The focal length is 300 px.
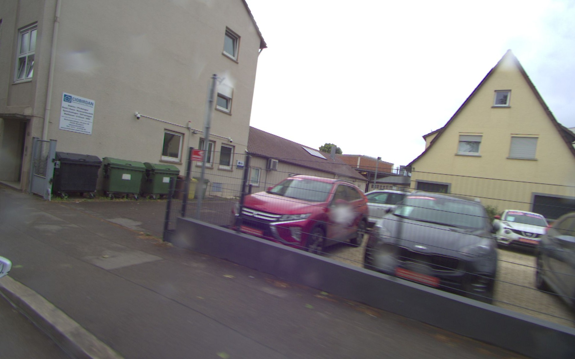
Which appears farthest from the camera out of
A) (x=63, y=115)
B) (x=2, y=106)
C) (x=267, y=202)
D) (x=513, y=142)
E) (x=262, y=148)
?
(x=262, y=148)

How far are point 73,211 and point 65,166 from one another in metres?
2.30

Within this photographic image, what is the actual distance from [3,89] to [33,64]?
2.79 metres

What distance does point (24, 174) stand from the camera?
31.4 feet

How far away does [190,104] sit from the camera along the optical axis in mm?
14289

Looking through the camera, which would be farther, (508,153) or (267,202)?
(508,153)

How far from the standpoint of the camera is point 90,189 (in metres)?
10.2

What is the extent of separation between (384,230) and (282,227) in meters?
1.72

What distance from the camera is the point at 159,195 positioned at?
1287cm

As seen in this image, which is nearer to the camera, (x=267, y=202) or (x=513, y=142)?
(x=267, y=202)

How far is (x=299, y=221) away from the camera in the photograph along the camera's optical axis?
524cm

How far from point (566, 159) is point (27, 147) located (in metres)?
23.8

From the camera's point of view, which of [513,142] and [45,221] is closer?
[45,221]

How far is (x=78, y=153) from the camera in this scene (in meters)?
10.6

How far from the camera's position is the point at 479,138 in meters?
17.7

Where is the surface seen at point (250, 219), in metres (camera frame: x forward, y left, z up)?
(5.29, 0.69, -0.55)

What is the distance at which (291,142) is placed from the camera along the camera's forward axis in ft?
113

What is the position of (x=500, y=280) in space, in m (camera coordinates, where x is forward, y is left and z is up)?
(6.24, -4.47, -1.89)

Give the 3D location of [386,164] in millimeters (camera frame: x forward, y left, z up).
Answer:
(62745, -20792, 4723)

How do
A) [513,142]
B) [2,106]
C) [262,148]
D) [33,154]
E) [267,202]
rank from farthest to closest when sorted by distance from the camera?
1. [262,148]
2. [513,142]
3. [2,106]
4. [33,154]
5. [267,202]

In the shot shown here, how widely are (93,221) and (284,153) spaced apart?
68.0 ft

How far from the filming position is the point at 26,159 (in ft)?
31.3

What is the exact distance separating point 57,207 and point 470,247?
985cm
